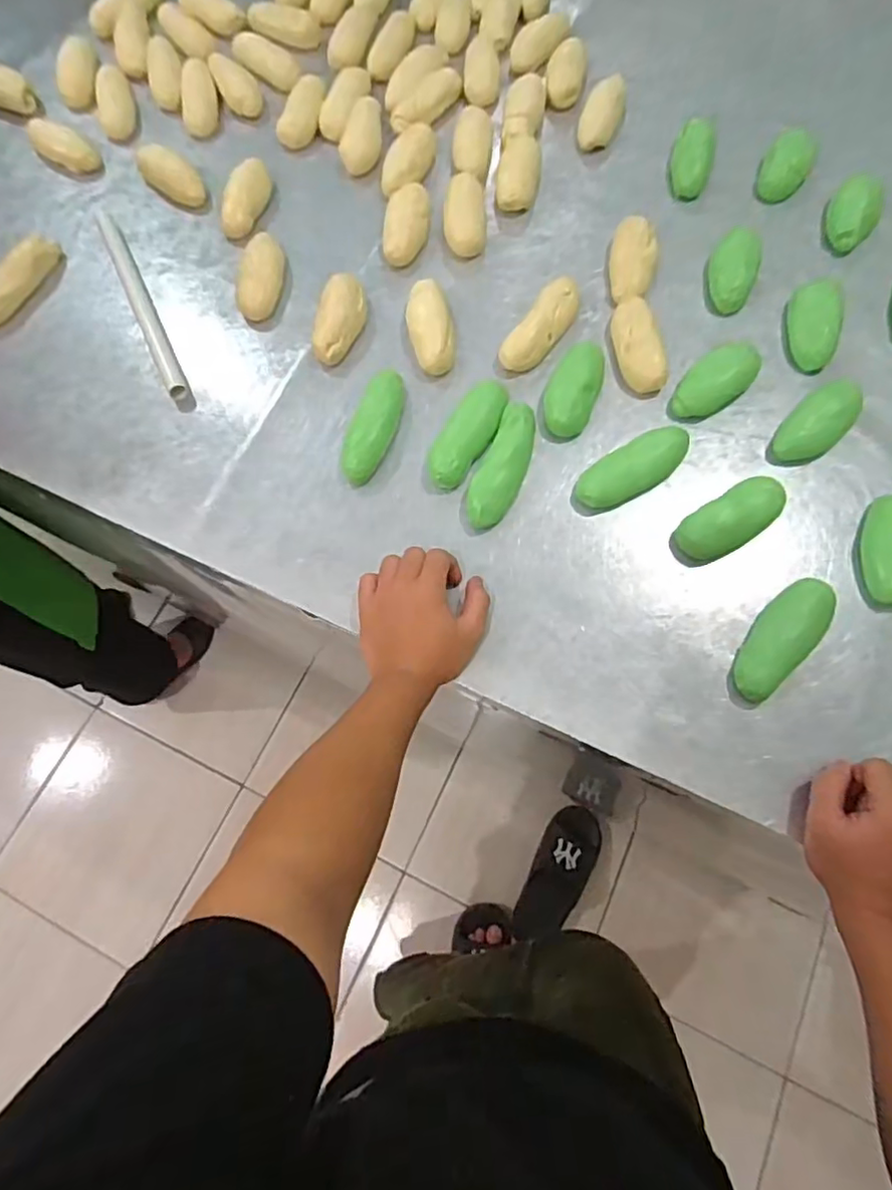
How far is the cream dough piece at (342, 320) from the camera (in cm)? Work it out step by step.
Edges: (350, 274), (327, 368)
Actual span ≈ 10.2 cm
Apparent span = √((350 − 327)² + (368 − 274)²) = 97 px
Focal length ≈ 610 px
Depth = focal length × actual span / apparent span = 610 × 10.2 / 97 = 64.1 cm
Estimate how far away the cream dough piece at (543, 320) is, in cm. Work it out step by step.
Edges: (574, 283), (506, 374)
Actual span ≈ 11.8 cm
Apparent span = √((574 − 506)² + (374 − 283)²) = 114 px
Depth = focal length × actual span / apparent span = 610 × 11.8 / 114 = 63.1 cm
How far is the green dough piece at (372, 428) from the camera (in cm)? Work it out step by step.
Edges: (397, 373), (348, 483)
Actual span ≈ 11.8 cm
Apparent span = √((397 − 348)² + (483 − 373)²) = 120 px
Depth = focal length × actual span / apparent span = 610 × 11.8 / 120 = 60.0 cm
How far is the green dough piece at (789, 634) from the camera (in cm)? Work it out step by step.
Edges: (830, 586), (732, 691)
Actual span ≈ 12.1 cm
Apparent span = √((830 − 732)² + (691 − 586)²) = 144 px
Depth = focal length × actual span / apparent span = 610 × 12.1 / 144 = 51.3 cm
